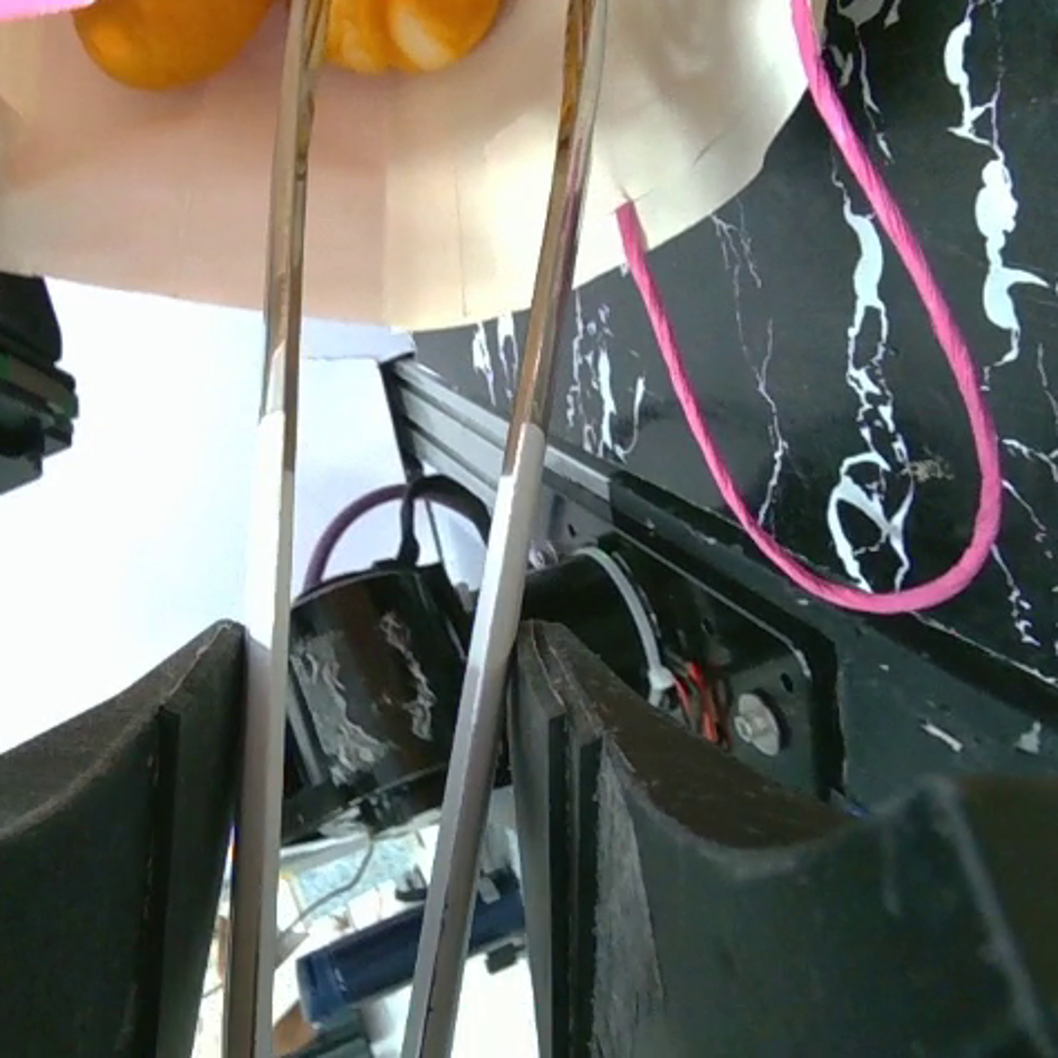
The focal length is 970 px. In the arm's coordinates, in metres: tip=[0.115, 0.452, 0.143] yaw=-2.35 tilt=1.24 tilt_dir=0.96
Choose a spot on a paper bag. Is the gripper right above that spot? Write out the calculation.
Paper bag: pixel (128, 170)
Where the gripper would land: (1033, 432)
Offset right in the picture ~ -0.170 m
Offset up in the picture ~ -0.039 m (as if seen from straight overhead; perspective puts the point's pixel above the landing spot)
Picture right, in the arm's axes = (cos(yaw), sin(yaw)) = (cos(-2.35), sin(-2.35)) = (-0.703, -0.711)
Picture up, in the arm's axes = (-sin(yaw), cos(yaw)) = (0.711, -0.703)
Move = offset right * picture right + offset up * picture up = -0.170 * (-0.703, -0.711) + (-0.039) * (0.711, -0.703) = (0.092, 0.148) m
New position = tip + move = (0.115, 0.452) + (0.092, 0.148) = (0.207, 0.600) m
Distance to move = sqrt(0.092**2 + 0.148**2) = 0.174 m
Lined up (within 0.02 m)? 0.174 >= 0.02, so no
